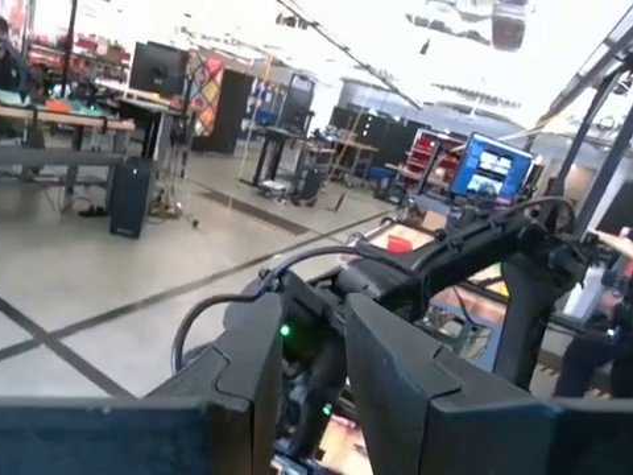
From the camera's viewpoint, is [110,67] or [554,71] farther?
[554,71]

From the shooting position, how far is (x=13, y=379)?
1.654m

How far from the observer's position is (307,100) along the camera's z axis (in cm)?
569.7

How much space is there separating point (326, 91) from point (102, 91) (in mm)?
2849

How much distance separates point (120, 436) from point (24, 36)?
4957 millimetres

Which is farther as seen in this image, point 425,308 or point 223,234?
point 223,234

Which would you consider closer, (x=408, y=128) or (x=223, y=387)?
(x=223, y=387)

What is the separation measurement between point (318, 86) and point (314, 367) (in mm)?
5620

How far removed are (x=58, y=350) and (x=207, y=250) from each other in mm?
1936

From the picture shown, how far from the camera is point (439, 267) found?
0.440 meters

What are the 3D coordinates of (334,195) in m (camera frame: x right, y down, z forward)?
(0.243, -0.604, 6.299)

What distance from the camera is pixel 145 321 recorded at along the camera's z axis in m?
2.404

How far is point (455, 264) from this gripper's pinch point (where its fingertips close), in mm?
366

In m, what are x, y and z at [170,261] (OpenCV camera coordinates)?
(-1.159, 0.194, 3.299)

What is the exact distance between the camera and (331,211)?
239.18 inches

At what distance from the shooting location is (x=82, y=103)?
3513 mm

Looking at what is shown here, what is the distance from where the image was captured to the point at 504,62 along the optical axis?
5078mm

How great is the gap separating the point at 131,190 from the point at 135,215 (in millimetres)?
214

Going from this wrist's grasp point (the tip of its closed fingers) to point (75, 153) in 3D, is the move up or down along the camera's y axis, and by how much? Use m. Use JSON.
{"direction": "up", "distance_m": 0.707}

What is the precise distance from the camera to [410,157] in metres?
5.642

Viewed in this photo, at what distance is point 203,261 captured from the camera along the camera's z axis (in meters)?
3.506

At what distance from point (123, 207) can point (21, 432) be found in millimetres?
3797

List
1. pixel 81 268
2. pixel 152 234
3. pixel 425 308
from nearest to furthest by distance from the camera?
pixel 425 308, pixel 81 268, pixel 152 234

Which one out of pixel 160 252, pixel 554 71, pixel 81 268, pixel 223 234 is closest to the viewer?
pixel 81 268

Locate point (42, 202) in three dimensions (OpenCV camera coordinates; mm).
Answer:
(-2449, -313, 3602)

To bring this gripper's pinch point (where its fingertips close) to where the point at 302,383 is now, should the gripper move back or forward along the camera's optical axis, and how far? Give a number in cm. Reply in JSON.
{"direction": "forward", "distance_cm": 26.7}

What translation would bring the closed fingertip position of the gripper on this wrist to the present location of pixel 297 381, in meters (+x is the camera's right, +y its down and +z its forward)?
(-0.018, 0.108, 0.268)
